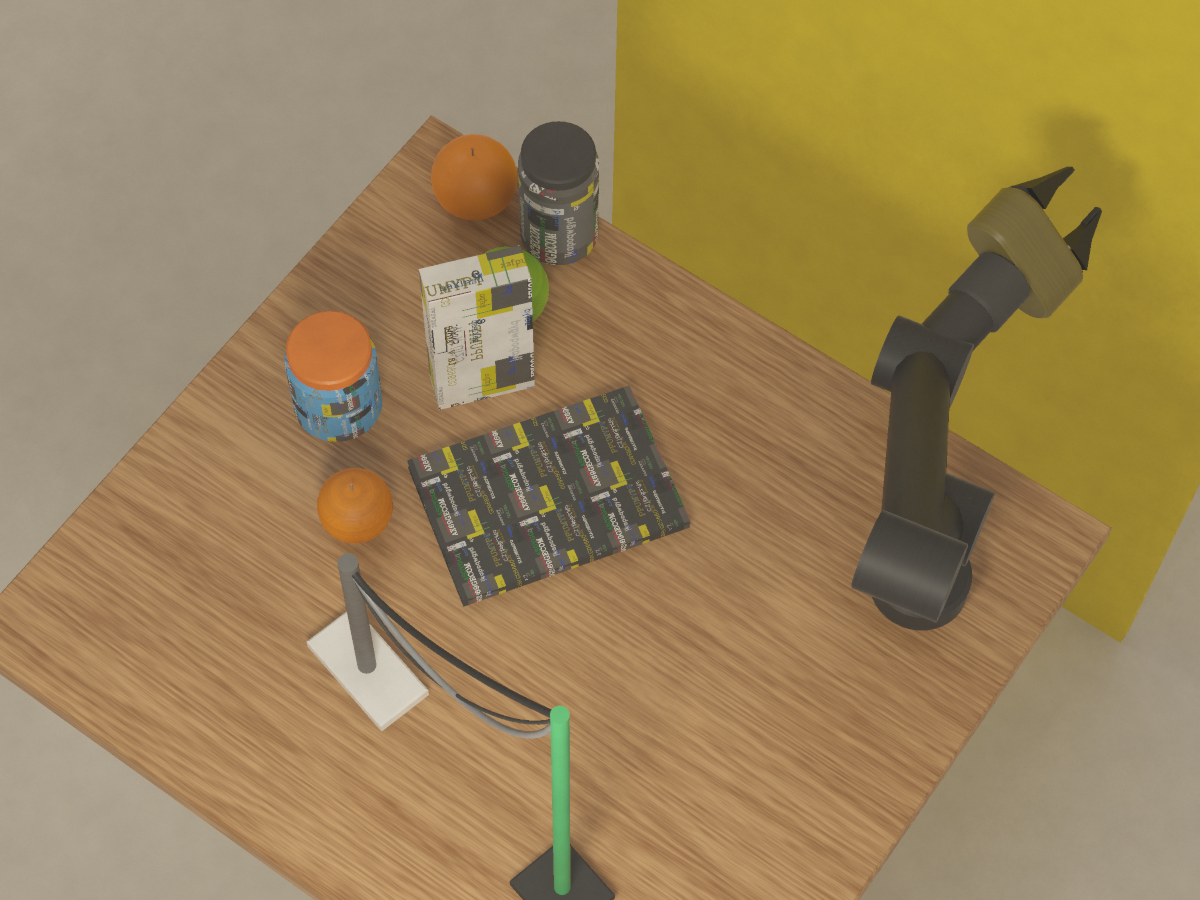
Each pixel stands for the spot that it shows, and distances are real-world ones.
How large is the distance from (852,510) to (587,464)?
243 mm

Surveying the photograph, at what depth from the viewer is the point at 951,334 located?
2277mm

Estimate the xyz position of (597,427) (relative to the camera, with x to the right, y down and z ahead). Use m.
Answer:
(-0.002, -0.021, 2.328)

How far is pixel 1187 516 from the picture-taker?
3302 mm

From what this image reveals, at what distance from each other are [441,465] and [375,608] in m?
0.291

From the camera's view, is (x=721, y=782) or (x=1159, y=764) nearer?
(x=721, y=782)

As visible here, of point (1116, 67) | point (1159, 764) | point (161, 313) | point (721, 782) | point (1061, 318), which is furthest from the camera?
point (161, 313)

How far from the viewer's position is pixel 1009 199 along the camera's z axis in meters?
2.302

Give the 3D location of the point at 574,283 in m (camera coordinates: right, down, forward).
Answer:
(-0.024, -0.158, 2.414)

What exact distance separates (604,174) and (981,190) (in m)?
0.980

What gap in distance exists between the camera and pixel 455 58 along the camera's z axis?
142.70 inches

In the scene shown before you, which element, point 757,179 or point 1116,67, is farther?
point 757,179

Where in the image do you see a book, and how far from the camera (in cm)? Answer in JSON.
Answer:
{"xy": [547, 495], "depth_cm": 229.6}

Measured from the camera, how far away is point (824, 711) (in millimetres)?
2217

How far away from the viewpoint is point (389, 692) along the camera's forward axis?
2206 millimetres

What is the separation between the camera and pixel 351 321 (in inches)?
89.23

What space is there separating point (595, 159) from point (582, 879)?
64.8 cm

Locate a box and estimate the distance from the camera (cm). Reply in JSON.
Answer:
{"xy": [478, 326], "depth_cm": 223.7}

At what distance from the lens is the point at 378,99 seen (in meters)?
3.591
